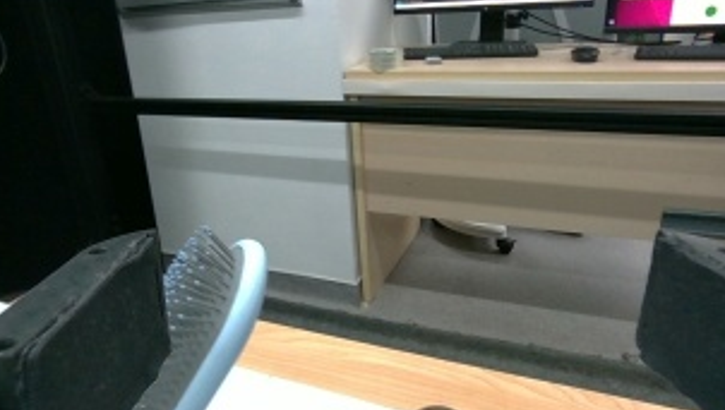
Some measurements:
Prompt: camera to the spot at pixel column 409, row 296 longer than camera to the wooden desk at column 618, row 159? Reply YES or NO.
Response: YES

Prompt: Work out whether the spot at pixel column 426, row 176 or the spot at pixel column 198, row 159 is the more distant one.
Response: The spot at pixel column 198, row 159

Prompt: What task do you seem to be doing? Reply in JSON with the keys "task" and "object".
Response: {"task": "handling an object at a table, possibly picking it up or placing it", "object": "hairbrush"}

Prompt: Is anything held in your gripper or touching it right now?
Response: A light blue hairbrush appears to be resting against or right beside your left finger, but it isn't clamped between both fingers.

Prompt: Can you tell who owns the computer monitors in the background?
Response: No, the photo doesn't show who owns the monitors.

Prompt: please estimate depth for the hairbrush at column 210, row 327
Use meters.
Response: About 0.22 m

